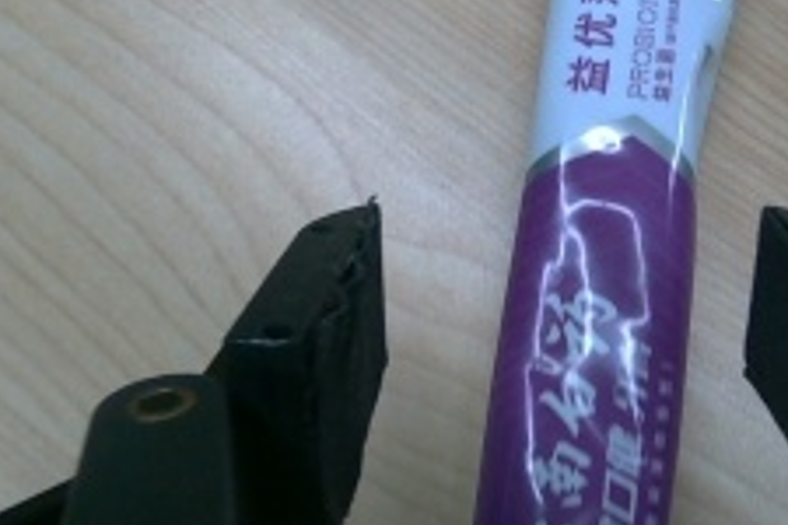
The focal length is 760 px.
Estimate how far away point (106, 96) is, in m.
0.170
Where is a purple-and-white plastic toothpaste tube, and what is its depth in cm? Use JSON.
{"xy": [604, 320], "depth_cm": 13.2}
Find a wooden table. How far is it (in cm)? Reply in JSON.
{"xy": [26, 110], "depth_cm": 17.0}
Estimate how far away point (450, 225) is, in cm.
16.0
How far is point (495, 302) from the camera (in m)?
0.155
